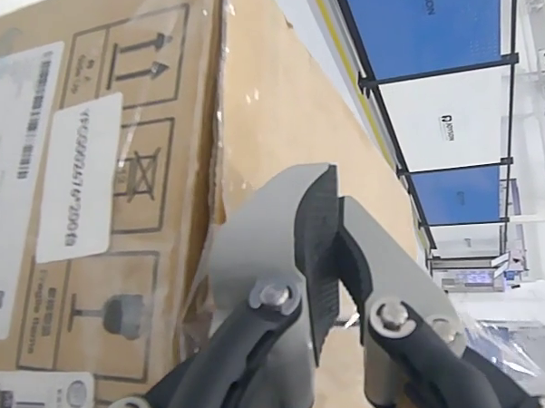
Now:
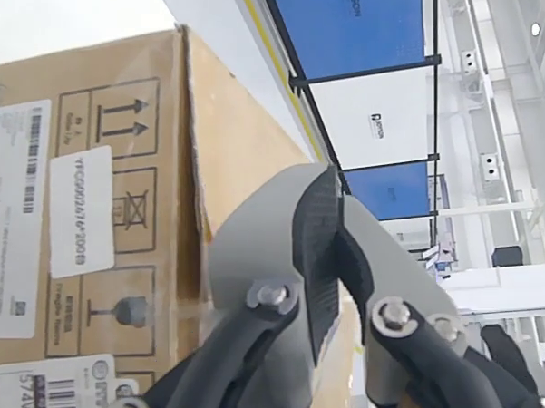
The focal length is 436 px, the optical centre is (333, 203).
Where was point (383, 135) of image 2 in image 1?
[453, 137]
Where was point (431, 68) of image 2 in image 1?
[507, 67]
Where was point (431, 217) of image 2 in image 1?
[501, 223]
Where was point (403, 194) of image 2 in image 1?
[473, 199]
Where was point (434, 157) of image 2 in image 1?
[508, 160]
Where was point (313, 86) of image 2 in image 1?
[382, 87]
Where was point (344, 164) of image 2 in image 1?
[411, 166]
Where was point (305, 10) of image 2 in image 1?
[376, 9]
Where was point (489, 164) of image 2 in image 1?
out of view
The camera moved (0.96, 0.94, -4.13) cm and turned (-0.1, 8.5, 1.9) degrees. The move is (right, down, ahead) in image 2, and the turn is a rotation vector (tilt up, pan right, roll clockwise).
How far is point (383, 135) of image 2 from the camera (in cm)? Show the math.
Match in image 1: (453, 137)
Lens distortion: small
With the camera's turn undone = (453, 137) rotated by (0.1, -8.5, -1.9) degrees = (384, 135)
Shift in x = 384 - 383 = 1 px, too small to triangulate
Depth by eye ≈ 416.1 cm
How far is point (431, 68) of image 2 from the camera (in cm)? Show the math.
Match in image 1: (507, 67)
Lens distortion: small
With the camera's turn undone = (507, 67) rotated by (0.1, -8.5, -1.9) degrees = (431, 68)
Shift in x = 431 - 431 = 0 px, too small to triangulate
Depth by eye ≈ 335.1 cm
